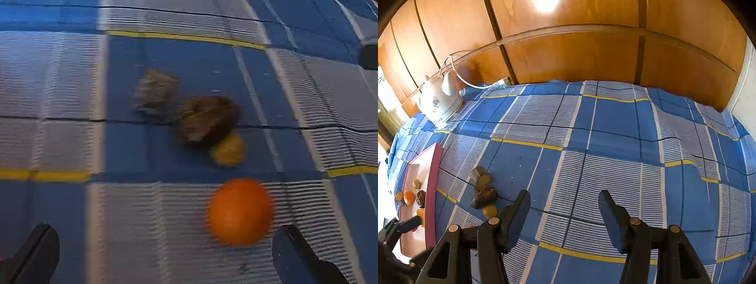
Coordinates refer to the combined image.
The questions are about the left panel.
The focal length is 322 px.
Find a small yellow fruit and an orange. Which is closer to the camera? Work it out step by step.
Small yellow fruit: at (229, 150), depth ~ 21.2 cm
Orange: at (241, 212), depth ~ 16.8 cm
Comparison: 16.8 < 21.2
Closer to the camera: orange
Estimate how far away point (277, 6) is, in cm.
38.8
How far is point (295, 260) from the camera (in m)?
0.088
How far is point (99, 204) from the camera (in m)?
0.189
